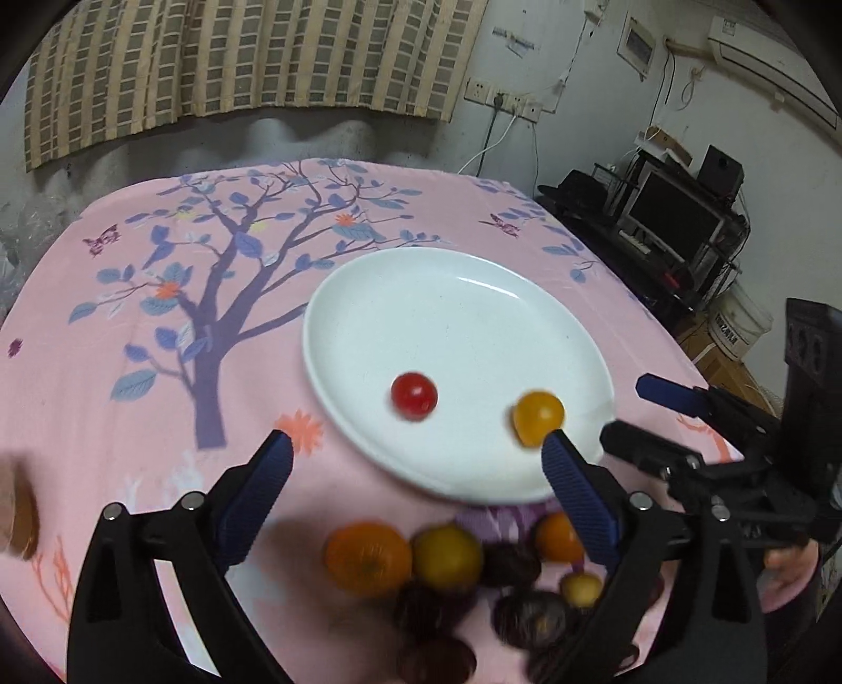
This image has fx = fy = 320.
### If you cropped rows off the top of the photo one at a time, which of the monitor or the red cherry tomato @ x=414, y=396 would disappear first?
The monitor.

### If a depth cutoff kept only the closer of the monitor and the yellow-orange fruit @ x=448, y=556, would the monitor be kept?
No.

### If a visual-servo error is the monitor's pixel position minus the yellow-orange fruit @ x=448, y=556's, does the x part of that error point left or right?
Right.

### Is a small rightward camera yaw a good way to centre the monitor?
Yes.

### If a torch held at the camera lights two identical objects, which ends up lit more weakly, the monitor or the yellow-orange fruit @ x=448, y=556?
The monitor.

